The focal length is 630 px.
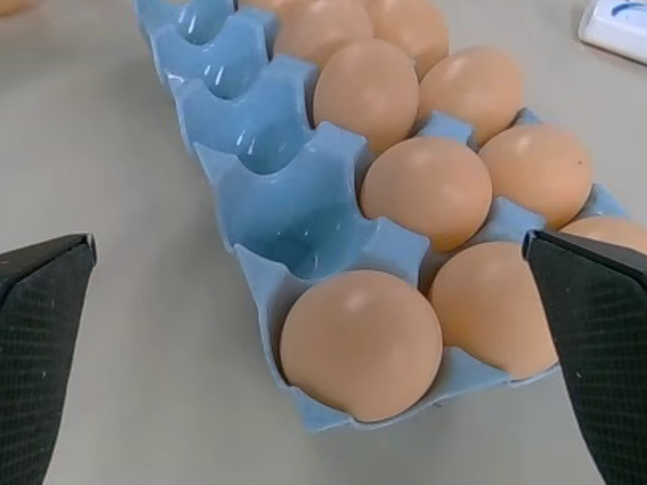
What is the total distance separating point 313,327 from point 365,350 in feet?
0.045

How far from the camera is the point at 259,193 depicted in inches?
7.96

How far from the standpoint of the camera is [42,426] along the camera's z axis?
0.260 feet

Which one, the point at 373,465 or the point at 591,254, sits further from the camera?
the point at 373,465

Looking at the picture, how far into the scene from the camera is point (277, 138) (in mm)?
235

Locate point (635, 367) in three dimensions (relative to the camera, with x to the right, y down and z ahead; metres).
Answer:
(0.037, 0.015, 0.077)

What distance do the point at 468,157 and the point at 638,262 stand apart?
13.3 cm

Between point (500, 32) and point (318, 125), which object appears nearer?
point (318, 125)

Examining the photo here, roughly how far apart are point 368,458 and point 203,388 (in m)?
0.052

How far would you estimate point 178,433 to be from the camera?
0.585 ft

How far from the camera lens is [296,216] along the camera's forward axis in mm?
209

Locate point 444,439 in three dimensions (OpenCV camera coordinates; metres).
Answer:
(0.035, 0.057, 0.190)

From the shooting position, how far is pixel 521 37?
1.251 feet

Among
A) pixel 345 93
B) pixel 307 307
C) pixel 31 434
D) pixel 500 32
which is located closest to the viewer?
pixel 31 434

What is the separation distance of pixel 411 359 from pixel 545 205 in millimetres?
96

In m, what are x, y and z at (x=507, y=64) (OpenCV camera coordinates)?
(0.073, -0.072, 0.253)

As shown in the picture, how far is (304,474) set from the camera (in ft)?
0.573

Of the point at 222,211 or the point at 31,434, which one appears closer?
the point at 31,434

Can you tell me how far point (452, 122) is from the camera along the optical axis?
0.795 ft

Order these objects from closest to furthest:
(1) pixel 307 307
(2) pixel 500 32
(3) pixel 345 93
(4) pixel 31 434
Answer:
(4) pixel 31 434 < (1) pixel 307 307 < (3) pixel 345 93 < (2) pixel 500 32

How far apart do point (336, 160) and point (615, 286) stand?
13.4 centimetres

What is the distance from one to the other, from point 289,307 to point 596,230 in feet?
0.323

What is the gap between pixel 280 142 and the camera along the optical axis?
0.235 meters
